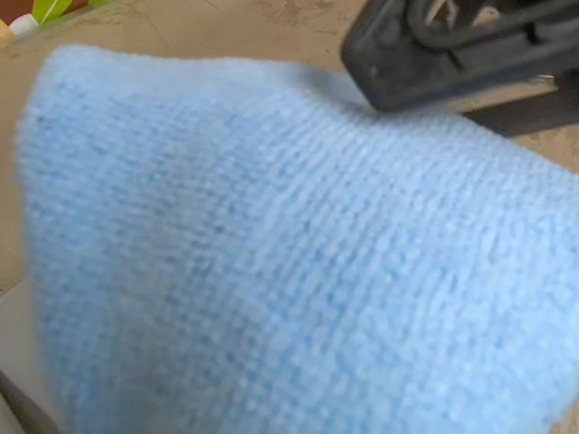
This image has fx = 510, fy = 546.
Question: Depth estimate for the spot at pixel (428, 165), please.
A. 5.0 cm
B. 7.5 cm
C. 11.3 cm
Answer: B

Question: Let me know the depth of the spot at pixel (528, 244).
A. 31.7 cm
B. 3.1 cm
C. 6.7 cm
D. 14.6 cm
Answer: C

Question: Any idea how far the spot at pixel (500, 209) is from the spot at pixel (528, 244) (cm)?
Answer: 0.6 cm

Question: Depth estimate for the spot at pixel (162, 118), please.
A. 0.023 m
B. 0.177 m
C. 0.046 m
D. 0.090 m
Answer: D

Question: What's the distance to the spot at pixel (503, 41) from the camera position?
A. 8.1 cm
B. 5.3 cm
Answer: A

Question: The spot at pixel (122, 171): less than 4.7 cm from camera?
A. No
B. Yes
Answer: A

